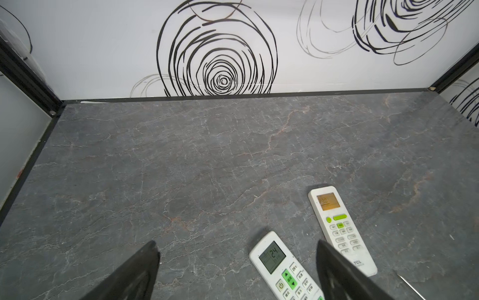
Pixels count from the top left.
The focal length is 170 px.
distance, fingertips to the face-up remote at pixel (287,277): 206 millimeters.
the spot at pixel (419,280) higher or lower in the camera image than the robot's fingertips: Lower.
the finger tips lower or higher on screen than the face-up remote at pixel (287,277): Higher.
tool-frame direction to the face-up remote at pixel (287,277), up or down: Down.
